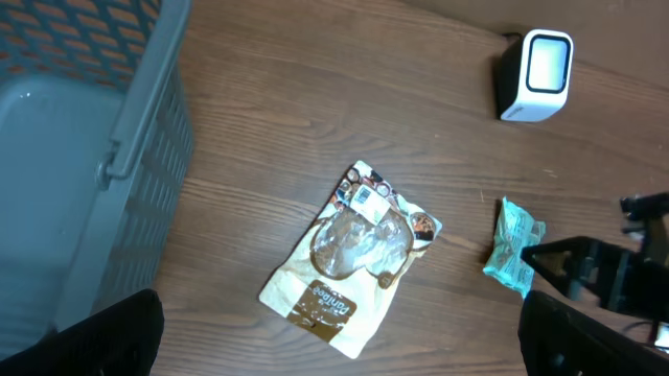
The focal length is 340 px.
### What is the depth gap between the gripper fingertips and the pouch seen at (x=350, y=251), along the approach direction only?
Moving straight along its axis, the tool tip reaches the level of the pouch seen at (x=350, y=251) after 11.9 in.

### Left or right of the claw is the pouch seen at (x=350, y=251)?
The pouch seen at (x=350, y=251) is positioned to the gripper's right.

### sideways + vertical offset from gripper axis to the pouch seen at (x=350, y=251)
To center the pouch seen at (x=350, y=251) on the tool axis, the gripper moves 0.7 in right and 8.0 in down.

